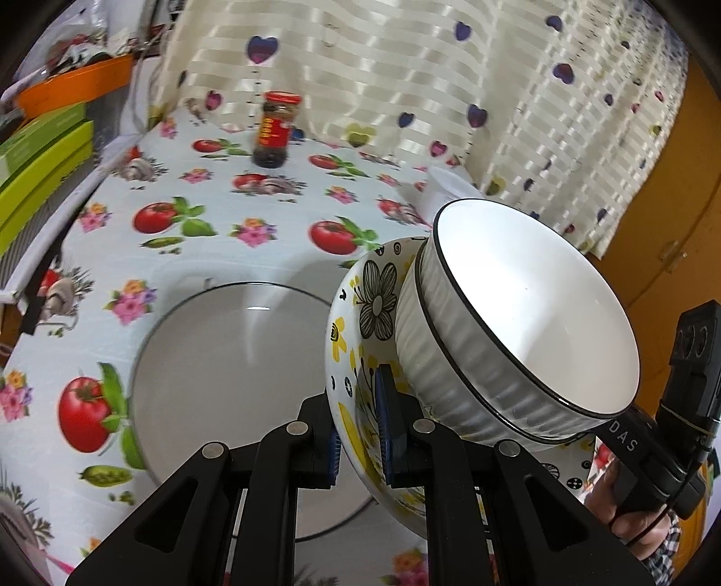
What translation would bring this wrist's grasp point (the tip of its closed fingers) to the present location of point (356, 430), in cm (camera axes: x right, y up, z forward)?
(-0.1, -1.0, -4.2)

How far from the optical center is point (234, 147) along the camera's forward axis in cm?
45.1

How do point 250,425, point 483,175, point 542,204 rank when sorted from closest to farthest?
point 250,425, point 483,175, point 542,204

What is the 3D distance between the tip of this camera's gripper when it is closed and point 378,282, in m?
0.05

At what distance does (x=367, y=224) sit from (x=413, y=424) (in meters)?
0.36

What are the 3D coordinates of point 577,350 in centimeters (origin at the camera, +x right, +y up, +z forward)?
(13.7, -3.0, 13.1)

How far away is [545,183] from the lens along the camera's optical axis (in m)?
0.71

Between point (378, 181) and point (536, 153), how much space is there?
0.48 m

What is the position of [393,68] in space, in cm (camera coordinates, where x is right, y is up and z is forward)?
(7.3, 48.8, 42.1)

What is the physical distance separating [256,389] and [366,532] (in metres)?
0.14

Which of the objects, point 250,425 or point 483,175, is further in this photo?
point 483,175

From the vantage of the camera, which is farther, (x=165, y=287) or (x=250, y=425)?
(x=165, y=287)

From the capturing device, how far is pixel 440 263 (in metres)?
0.09

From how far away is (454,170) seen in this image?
62.2 cm

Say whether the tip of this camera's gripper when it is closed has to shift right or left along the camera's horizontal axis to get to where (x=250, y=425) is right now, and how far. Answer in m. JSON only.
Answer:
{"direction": "left", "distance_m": 0.078}

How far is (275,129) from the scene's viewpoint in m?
0.38

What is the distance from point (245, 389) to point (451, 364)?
0.16 metres

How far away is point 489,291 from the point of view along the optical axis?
14.7 cm

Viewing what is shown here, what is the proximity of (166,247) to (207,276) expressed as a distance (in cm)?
7.3

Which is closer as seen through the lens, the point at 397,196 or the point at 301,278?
the point at 301,278

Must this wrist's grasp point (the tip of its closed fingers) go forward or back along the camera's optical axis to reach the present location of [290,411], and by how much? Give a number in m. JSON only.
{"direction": "forward", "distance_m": 0.061}

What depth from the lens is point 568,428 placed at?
7.3cm

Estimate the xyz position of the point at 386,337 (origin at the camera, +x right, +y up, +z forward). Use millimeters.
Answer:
(14, -17, 136)

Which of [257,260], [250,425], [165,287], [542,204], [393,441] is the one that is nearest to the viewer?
[393,441]

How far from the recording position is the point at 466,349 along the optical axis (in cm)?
8.2

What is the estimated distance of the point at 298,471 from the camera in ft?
0.21
